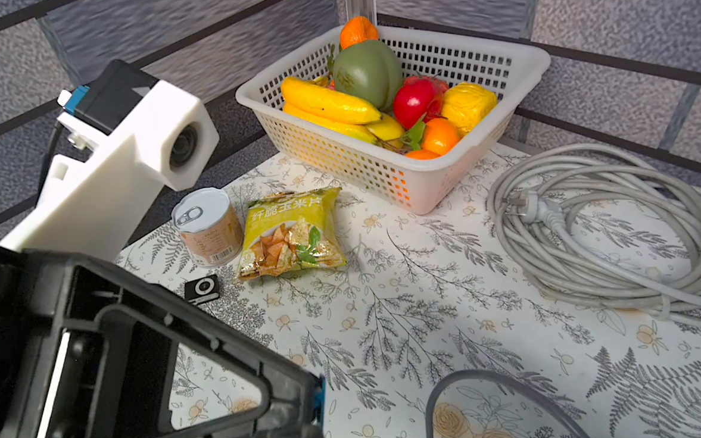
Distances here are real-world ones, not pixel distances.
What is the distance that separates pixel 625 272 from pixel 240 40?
0.533 metres

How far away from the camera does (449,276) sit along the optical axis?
0.451 metres

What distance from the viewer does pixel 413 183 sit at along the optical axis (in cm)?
45.8

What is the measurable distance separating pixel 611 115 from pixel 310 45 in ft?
1.375

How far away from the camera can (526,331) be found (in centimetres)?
40.0

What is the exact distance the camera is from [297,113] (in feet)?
1.848

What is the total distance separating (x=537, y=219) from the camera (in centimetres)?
46.0

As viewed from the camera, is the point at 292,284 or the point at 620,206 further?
the point at 620,206

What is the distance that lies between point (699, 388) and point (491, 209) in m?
0.218

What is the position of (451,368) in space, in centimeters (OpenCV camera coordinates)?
(8.7, 12.6, 37.9)

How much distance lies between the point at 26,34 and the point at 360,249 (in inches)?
17.54

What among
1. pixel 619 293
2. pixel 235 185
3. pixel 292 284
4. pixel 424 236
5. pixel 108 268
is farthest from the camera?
pixel 235 185

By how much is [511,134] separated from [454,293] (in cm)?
30.3

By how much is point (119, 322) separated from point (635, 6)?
21.78 inches

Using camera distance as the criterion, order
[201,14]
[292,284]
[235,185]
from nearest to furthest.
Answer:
[292,284], [201,14], [235,185]

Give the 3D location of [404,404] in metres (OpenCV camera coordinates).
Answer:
(0.043, 0.150, 0.357)

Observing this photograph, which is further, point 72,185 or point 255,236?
point 255,236

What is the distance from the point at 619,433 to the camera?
1.106ft

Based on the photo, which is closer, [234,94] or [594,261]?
[594,261]

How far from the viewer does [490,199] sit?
50.8cm

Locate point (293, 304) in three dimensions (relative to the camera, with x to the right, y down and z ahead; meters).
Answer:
(-0.066, 0.089, 0.439)

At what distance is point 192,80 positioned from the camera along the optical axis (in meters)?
0.556

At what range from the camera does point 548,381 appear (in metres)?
0.367
